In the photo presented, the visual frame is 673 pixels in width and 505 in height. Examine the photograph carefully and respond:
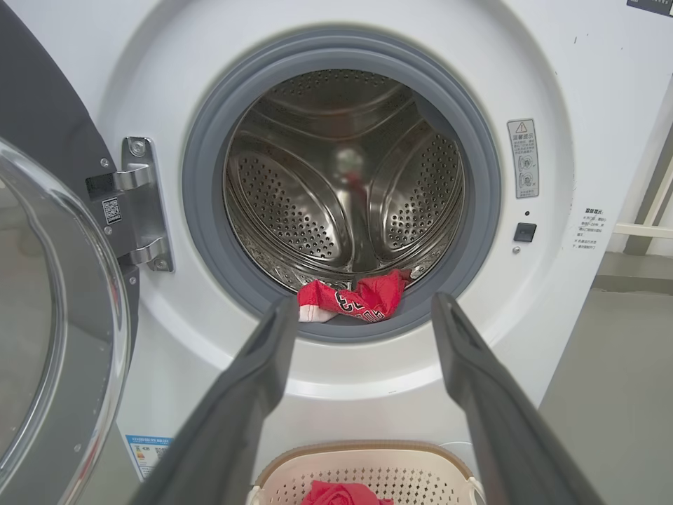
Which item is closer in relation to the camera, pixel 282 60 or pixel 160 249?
pixel 282 60

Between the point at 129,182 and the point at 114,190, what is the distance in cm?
1.5

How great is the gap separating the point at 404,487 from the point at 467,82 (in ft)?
1.819

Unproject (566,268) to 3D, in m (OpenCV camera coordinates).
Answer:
(0.266, 0.019, 0.368)

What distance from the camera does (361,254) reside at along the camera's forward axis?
0.783 meters

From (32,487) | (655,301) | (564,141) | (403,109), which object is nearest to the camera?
(32,487)

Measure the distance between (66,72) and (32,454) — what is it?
0.306 metres

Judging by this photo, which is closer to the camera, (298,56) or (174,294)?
(298,56)

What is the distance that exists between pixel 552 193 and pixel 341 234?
1.563 ft

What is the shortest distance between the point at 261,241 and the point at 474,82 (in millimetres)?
556

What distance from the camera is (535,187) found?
0.352m

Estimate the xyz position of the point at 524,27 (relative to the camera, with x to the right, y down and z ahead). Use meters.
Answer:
(0.162, -0.196, 0.283)

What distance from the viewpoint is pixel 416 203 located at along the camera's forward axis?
2.367ft

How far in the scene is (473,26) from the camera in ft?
0.975

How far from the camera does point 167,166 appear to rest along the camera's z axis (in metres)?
0.363

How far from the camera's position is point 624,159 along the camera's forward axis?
0.318 m

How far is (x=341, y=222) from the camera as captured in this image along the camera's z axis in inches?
29.88

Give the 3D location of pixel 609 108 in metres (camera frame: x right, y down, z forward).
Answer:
(0.261, -0.140, 0.301)

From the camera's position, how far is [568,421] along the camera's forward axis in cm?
67.8

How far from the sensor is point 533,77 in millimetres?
307

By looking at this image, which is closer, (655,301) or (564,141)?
(564,141)

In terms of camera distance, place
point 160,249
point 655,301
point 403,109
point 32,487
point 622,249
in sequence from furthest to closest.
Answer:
point 622,249
point 655,301
point 403,109
point 160,249
point 32,487

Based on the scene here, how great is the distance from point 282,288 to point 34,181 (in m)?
0.300
